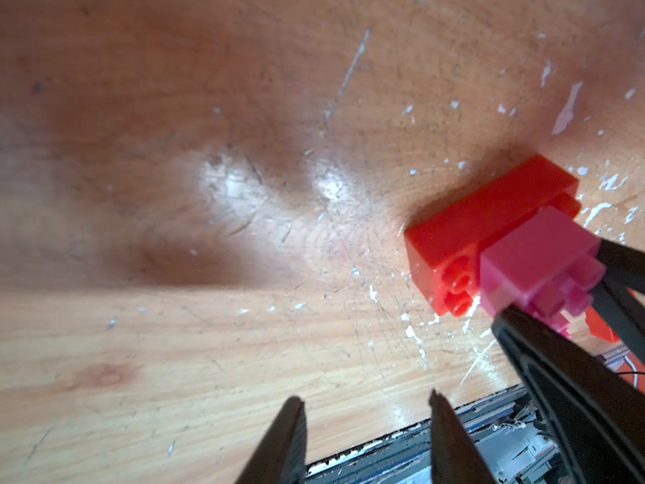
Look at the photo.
1. Would the surface at <471, 317> be farther from the viewpoint than the surface at <390, 45>?
yes
2. Tell me the distance from the viewpoint to the surface at <406, 401>. Answer in a sentence.
Relative to the camera, the surface at <406, 401> sits at a depth of 22.7 centimetres.
3. Please report the distance between the lens and the surface at <92, 185>. Answer in a sentence.
From where the picture was taken, the surface at <92, 185> is about 7.4 centimetres away.
4. Is the surface at <544, 322> out past 6 centimetres from the camera?
yes
5. Camera-wise, the surface at <121, 272> or the surface at <371, 399>, which is closer? Answer in a sentence.
When the surface at <121, 272> and the surface at <371, 399> are compared by distance to the camera, the closer is the surface at <121, 272>.
6. Give me the direct distance from the surface at <390, 45> to the surface at <471, 317>. Answer in a sentence.
From the surface at <390, 45> to the surface at <471, 317> it is 15.7 centimetres.
7. Estimate the real-world distance between the surface at <544, 322> and the surface at <406, 401>. Answer in a sentence.
Between the surface at <544, 322> and the surface at <406, 401>, the distance is 14.3 centimetres.
